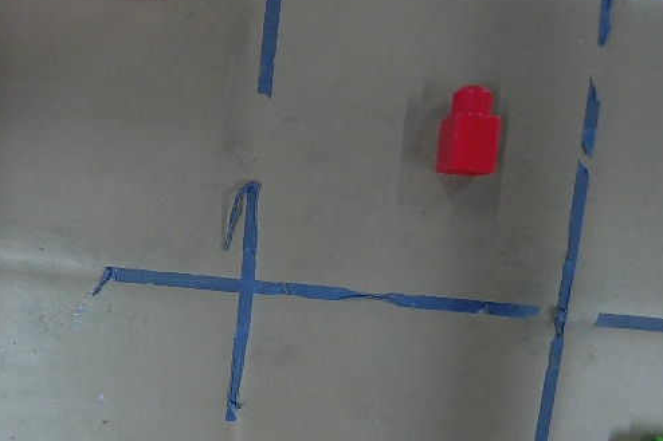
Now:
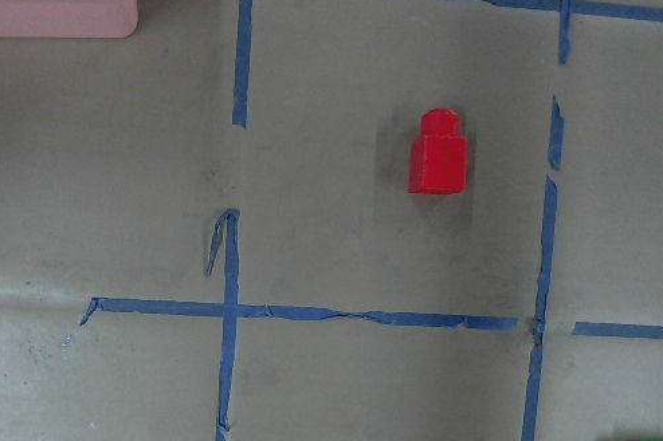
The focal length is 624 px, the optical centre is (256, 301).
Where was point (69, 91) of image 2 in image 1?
[89, 52]
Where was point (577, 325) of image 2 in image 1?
[600, 316]
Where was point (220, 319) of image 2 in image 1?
[236, 295]
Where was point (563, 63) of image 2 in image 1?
[602, 44]
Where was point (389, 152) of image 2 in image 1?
[418, 129]
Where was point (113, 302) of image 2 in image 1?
[127, 272]
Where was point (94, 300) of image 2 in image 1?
[108, 270]
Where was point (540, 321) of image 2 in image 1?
[562, 310]
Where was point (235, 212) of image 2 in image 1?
[256, 185]
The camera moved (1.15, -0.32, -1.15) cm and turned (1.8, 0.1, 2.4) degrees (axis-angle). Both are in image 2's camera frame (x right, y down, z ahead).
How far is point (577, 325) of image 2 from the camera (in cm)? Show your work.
Same point in image 1: (600, 316)
Lens distortion: small
Corrected for the turn = (600, 316) rotated by (-1.8, -0.1, -2.4) degrees = (600, 321)
Shift in x = 600 − 577 = 23 px
Pixels from centre = 600 − 256 = 344 px
Depth = (focal length × move right − pixels from centre × move ahead) / shift = (624 × 1.15 − 344 × (-1.15)) / 23 = (717.6 − (-395.6)) / 23 = 1113.2 / 23 = 48.4 cm
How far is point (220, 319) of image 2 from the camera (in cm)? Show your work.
Same point in image 1: (236, 295)
Lens distortion: small
Corrected for the turn = (236, 295) rotated by (-1.8, -0.1, -2.4) degrees = (235, 315)
Shift in x = 235 − 220 = 15 px
Pixels from centre = 235 − 256 = -21 px
Depth = (focal length × move right − pixels from centre × move ahead) / shift = (624 × 1.15 − (-21) × (-1.15)) / 15 = (717.6 − 24.15) / 15 = 693.45 / 15 = 46.2 cm
